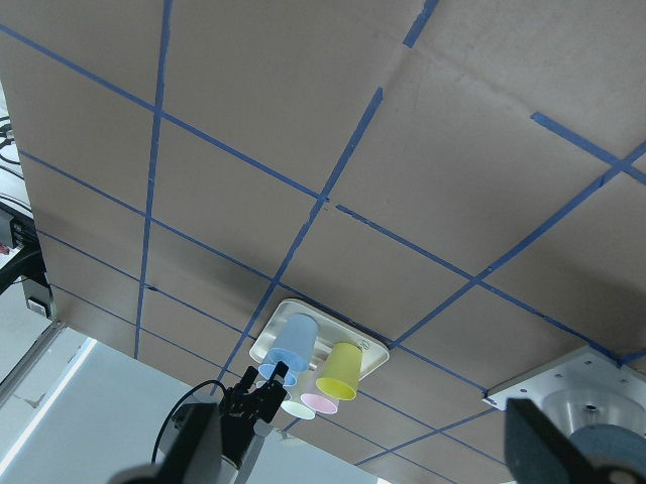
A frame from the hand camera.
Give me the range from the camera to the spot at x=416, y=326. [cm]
~77.1 cm

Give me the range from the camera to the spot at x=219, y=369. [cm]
~119.3 cm

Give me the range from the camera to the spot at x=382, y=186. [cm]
~57.6 cm

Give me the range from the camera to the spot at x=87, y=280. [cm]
~106.2 cm

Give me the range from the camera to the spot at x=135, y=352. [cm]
~130.1 cm

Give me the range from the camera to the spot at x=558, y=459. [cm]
~11.1 cm

